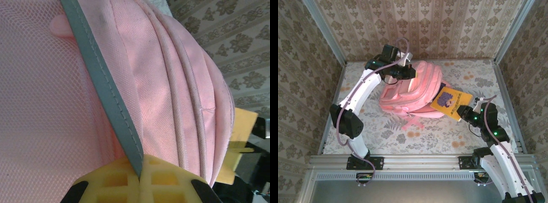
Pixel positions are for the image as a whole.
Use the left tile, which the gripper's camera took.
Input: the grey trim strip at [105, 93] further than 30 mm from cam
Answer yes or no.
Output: Yes
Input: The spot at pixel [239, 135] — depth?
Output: 305 mm
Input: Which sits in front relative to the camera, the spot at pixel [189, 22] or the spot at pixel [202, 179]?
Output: The spot at pixel [202, 179]
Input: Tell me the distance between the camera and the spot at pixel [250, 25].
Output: 532 mm
